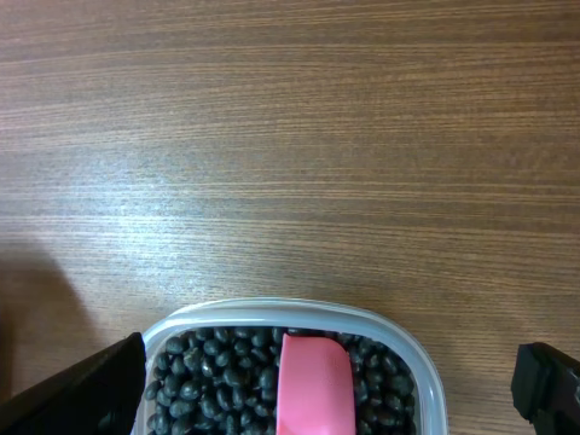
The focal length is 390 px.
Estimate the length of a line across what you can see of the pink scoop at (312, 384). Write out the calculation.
Physical size ≈ 3.7 cm
Edges: (278, 384), (352, 384)
Apparent size = 352 − 278 = 74 px
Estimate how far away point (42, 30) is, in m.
0.330
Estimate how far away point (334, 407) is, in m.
0.178
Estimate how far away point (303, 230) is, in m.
0.264
